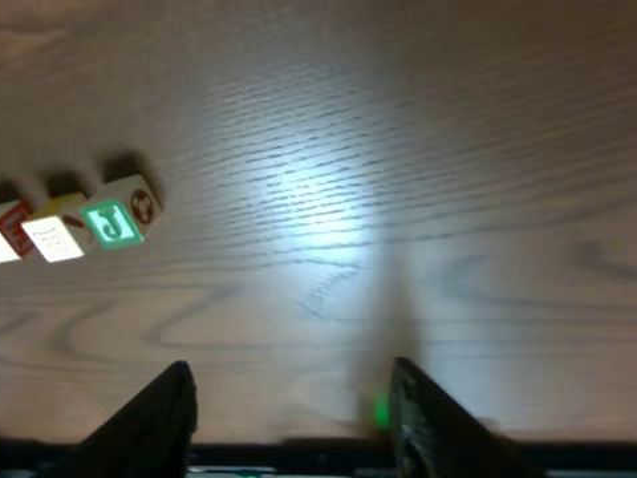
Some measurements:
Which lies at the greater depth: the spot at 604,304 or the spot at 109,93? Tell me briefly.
The spot at 604,304 is the farther one.
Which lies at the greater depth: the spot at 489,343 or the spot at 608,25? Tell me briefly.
The spot at 489,343 is the farther one.
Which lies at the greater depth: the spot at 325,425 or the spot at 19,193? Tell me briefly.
The spot at 325,425 is the farther one.
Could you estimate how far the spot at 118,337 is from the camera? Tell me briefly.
Roughly 34.8 centimeters from the viewpoint.
